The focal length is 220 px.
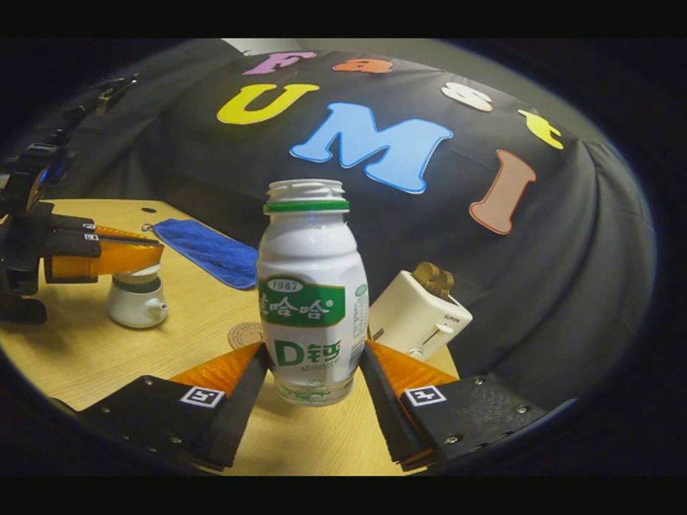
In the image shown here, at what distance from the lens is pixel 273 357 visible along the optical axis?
109 mm

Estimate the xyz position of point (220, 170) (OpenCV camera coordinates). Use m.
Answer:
(-0.363, -0.325, 0.545)

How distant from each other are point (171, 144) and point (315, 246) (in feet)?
2.849

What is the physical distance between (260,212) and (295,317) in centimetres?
52.4

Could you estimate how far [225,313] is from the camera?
0.279 m

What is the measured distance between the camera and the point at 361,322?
116 mm

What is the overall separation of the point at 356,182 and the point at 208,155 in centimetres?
51.4

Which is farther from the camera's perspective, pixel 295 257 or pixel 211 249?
pixel 211 249

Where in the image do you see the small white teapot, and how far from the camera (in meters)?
[135,304], 0.138 meters

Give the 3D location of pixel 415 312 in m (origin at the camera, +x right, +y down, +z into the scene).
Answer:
(0.118, 0.095, 0.319)

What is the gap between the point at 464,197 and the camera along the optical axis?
1.529 feet

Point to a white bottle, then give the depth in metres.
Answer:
(309, 286), 0.093 metres

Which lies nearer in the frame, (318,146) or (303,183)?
(303,183)

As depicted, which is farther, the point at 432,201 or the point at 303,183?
the point at 432,201

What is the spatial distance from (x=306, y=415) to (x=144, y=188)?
3.147ft

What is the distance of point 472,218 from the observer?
18.58 inches

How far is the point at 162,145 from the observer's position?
465mm

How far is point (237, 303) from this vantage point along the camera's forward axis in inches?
12.56

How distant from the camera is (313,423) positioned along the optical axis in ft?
0.548
